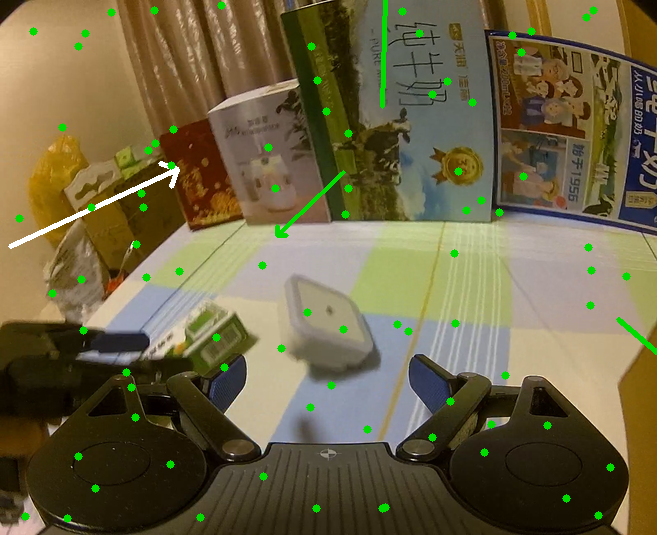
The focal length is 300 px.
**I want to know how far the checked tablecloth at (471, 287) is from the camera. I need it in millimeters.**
Roughly 251mm from the viewpoint.

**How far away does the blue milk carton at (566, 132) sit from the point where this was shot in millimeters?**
That's 233mm.

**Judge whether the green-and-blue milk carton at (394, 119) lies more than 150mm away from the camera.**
Yes.

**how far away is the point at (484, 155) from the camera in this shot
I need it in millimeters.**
Estimated at 272mm.

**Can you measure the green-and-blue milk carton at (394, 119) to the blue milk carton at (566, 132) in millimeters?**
Somewhere around 204mm.

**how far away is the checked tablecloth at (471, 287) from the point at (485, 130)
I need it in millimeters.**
Roughly 162mm.

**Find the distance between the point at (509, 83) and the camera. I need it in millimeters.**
Close to 234mm.

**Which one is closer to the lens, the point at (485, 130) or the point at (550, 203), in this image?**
The point at (485, 130).

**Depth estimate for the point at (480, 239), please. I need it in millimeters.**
Its depth is about 300mm.

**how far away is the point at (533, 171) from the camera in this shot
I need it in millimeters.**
Roughly 284mm.

